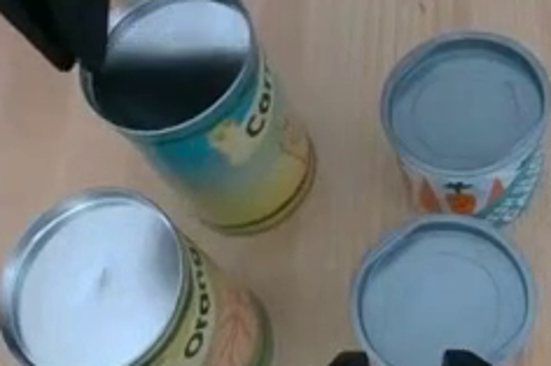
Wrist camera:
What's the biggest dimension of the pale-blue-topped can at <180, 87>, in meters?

0.11 meters

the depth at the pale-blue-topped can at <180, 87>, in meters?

0.27 meters

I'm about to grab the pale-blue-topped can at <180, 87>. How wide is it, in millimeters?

58 millimeters

